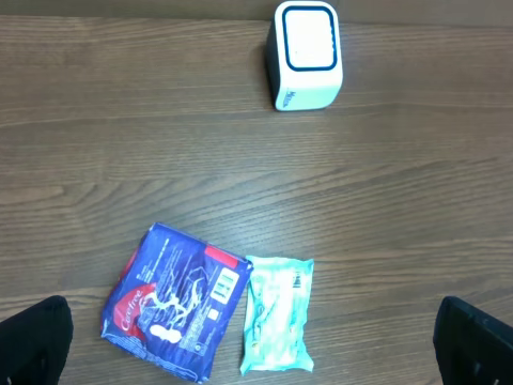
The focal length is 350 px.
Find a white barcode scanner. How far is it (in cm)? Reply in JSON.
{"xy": [304, 41], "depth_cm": 44.9}
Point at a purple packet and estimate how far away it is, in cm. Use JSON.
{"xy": [175, 294], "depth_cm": 34.4}
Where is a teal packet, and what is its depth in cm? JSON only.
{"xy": [280, 283], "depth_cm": 40.1}
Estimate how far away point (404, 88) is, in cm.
55.6
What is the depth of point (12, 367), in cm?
7.2
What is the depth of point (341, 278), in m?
0.44
